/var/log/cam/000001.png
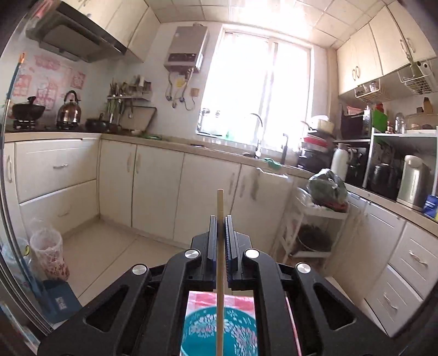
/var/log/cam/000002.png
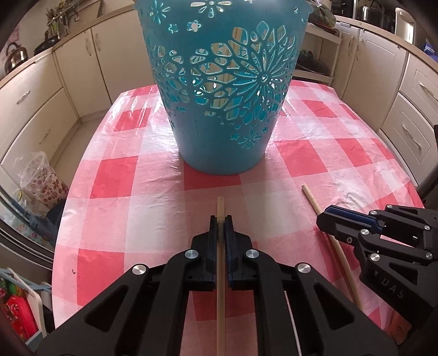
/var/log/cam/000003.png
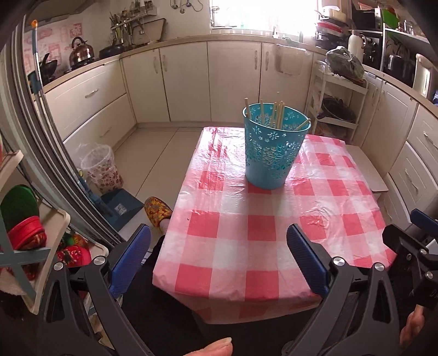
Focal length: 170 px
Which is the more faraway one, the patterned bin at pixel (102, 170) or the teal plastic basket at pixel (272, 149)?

the patterned bin

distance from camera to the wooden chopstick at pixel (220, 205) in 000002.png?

0.14 m

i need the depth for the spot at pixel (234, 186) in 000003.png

0.38 m

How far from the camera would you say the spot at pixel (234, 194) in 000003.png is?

0.36 m

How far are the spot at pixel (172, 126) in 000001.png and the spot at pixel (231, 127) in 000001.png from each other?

0.58 m

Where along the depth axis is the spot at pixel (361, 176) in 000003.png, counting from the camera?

0.38 m

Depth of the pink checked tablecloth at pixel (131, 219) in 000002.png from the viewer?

0.14 m

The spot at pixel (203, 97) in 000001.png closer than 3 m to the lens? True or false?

true

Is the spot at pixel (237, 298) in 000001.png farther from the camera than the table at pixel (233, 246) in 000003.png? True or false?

true

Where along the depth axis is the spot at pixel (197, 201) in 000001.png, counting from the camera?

1.12 m

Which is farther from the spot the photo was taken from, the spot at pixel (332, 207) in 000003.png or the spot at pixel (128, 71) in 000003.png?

the spot at pixel (128, 71) in 000003.png

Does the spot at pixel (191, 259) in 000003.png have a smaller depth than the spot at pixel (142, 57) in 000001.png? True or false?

true

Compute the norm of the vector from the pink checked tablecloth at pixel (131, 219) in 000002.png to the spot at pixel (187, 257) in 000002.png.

0.09 m

